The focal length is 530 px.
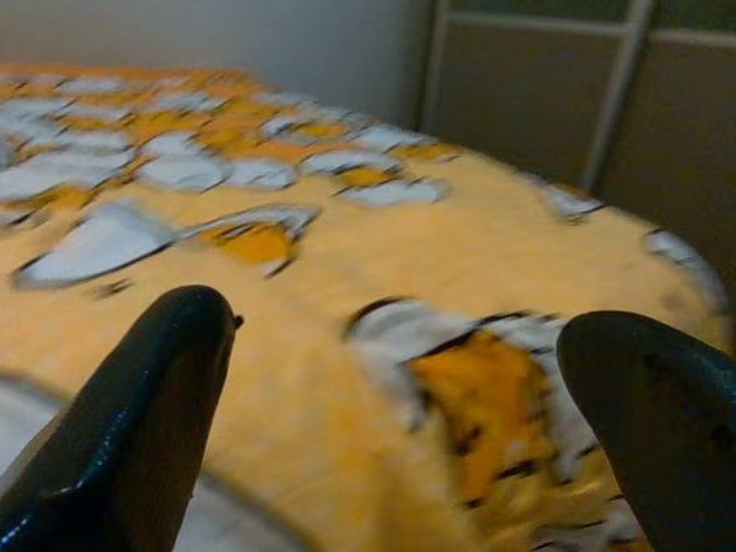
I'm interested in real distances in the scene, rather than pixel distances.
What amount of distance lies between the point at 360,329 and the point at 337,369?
61 millimetres

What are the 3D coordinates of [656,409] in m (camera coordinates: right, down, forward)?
(0.042, 0.020, 0.077)

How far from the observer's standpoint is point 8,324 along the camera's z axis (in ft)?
0.967

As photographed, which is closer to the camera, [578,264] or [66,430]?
[66,430]

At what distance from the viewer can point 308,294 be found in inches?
16.00

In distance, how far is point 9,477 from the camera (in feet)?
0.185

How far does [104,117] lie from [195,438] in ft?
3.058

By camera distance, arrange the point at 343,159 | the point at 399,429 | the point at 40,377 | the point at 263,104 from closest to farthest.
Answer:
the point at 40,377 < the point at 399,429 < the point at 343,159 < the point at 263,104

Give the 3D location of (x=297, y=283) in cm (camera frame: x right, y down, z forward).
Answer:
(-5.7, 0.6, 42.0)

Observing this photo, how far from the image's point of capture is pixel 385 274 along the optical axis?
0.458 metres

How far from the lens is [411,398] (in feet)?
1.112

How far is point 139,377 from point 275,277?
364 millimetres

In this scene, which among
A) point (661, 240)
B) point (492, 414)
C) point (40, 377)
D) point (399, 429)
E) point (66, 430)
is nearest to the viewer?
point (66, 430)

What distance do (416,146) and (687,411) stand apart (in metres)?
0.815

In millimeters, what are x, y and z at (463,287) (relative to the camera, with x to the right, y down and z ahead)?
(83, 10, 461)

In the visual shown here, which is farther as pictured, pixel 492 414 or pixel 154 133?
pixel 154 133

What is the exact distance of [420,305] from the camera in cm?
39.7

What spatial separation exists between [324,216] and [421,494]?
1.067 ft

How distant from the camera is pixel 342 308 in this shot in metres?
0.392

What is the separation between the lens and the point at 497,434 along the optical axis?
0.358 m

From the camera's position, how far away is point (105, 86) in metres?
1.080

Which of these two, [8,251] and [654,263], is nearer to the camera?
[8,251]

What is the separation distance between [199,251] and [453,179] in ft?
1.323
